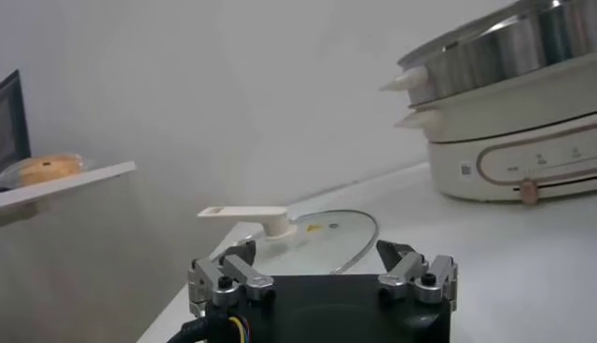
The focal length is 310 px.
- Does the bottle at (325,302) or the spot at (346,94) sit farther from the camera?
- not found
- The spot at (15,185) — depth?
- 46.8 centimeters
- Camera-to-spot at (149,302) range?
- 90.8 centimeters
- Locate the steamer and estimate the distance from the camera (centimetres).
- (504,57), 32.8 centimeters
